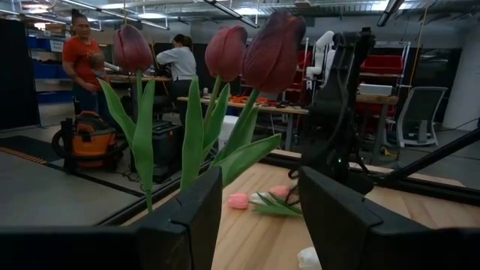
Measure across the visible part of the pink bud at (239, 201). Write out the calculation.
True size ≈ 4.4 cm
Edges: (228, 201), (247, 201)
Size in the image = 247 - 228 = 19 px
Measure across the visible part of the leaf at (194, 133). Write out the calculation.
True size ≈ 1.6 cm
Edges: (184, 133), (203, 134)
Size in the image = √((203 - 184)² + (134 - 133)²) = 19 px
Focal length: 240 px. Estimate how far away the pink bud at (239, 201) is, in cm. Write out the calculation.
Depth = focal length × true size / size in the image = 240 × 4.4 / 19 = 55.6 cm
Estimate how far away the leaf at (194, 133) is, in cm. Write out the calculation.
Depth = focal length × true size / size in the image = 240 × 1.6 / 19 = 20.2 cm
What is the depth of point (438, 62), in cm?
446.4
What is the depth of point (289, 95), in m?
3.442
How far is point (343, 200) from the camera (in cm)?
7.3
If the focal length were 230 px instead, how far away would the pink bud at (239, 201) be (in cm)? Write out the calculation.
Depth = focal length × true size / size in the image = 230 × 4.4 / 19 = 53.3 cm
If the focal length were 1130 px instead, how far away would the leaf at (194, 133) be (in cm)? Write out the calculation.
Depth = focal length × true size / size in the image = 1130 × 1.6 / 19 = 95.2 cm
